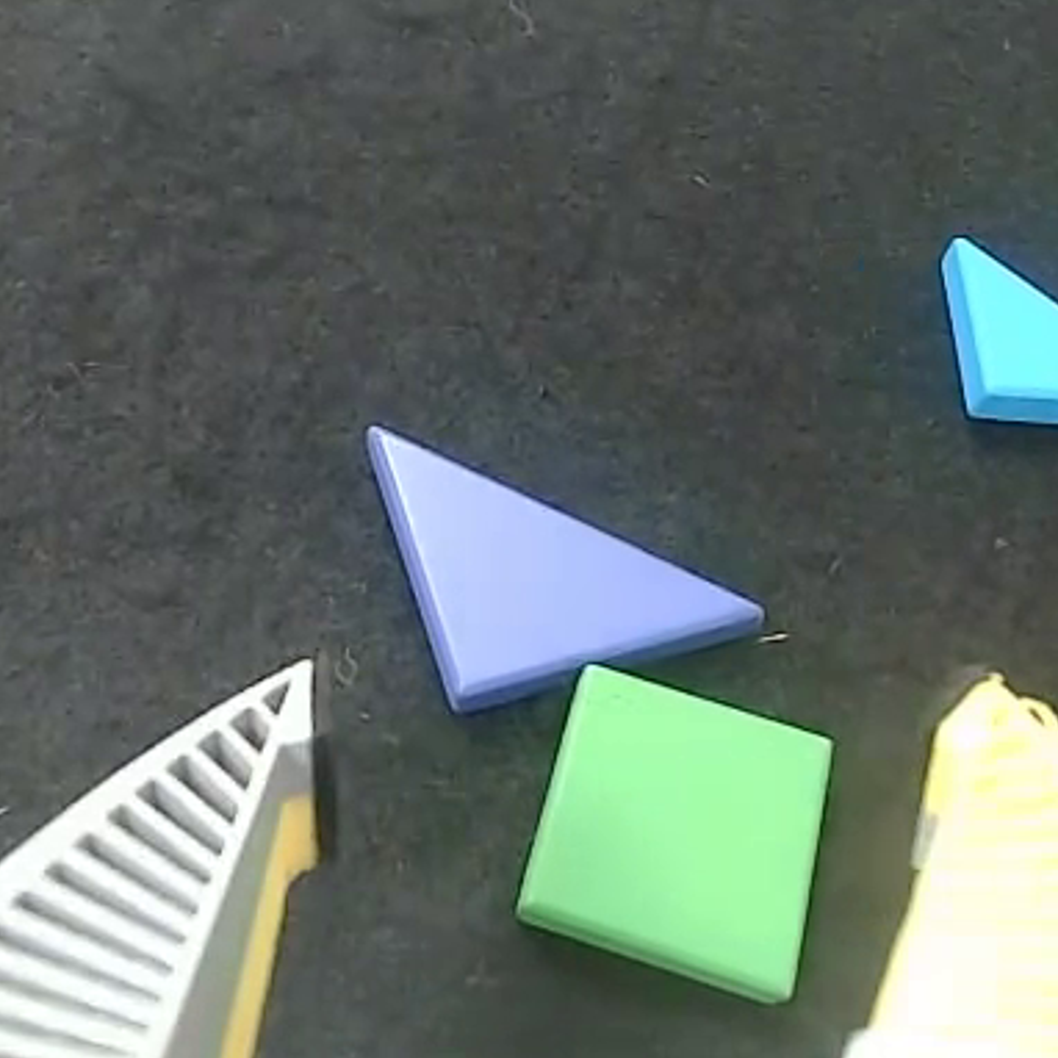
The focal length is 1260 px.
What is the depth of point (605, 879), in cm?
15.9
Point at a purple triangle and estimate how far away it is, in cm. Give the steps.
Position in the image: (547, 577)
Endpoints: (480, 708), (569, 517)
Apparent size = √((569 − 480)² + (708 − 517)²) = 211 px
True size ≈ 3.1 cm
Depth = focal length × true size ÷ apparent size = 1260 × 3.1 ÷ 211 = 18.5 cm
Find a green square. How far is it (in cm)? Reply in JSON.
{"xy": [674, 832], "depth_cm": 16.2}
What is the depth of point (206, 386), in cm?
20.9
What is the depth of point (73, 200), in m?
0.229
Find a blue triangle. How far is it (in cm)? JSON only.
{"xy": [1056, 347], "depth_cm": 20.5}
